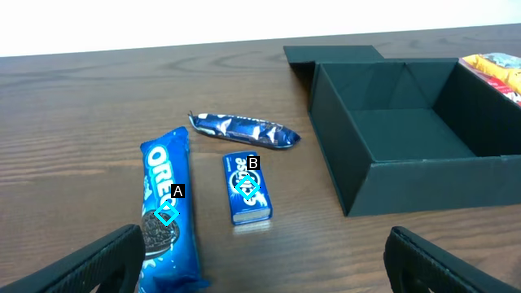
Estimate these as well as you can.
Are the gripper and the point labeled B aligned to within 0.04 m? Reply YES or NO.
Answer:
NO
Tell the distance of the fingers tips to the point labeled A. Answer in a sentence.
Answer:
Measured at the fingertips, my distance to the point labeled A is 0.147 m.
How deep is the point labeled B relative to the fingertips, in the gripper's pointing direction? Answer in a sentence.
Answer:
Along where the gripper points, the separation between its tips and the point labeled B is 0.147 m.
